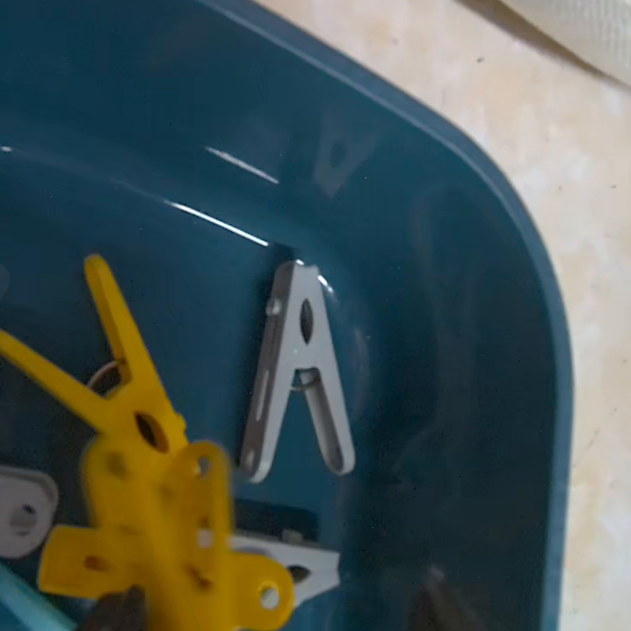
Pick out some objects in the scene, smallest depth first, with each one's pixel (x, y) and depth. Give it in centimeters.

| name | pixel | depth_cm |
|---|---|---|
| gray clothespin | [314, 569] | 15.2 |
| gray clothespin | [297, 350] | 15.8 |

